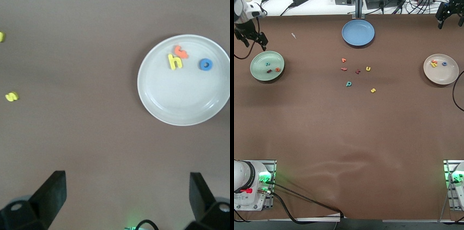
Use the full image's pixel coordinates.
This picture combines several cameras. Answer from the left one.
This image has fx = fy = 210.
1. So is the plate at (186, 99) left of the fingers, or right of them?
Right
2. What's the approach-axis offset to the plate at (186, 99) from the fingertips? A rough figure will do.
0.31m
